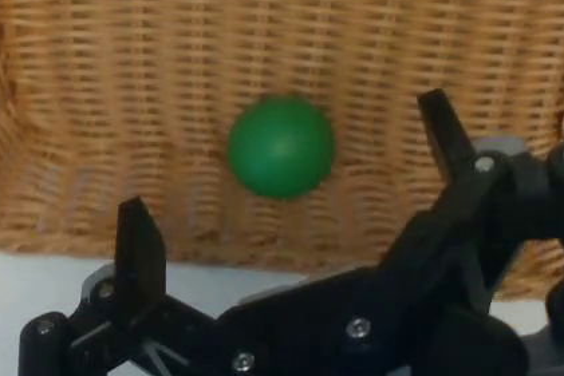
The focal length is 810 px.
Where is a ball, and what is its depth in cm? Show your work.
Location: (280, 139)
Edges: (228, 146), (334, 146)
Apparent size = 334 - 228 = 106 px
Physical size ≈ 4.2 cm
Distance = focal length · physical size / apparent size = 810 · 4.2 / 106 = 32.1 cm
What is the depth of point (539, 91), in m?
0.33
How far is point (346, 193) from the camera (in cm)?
35.0
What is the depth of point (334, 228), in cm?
33.9
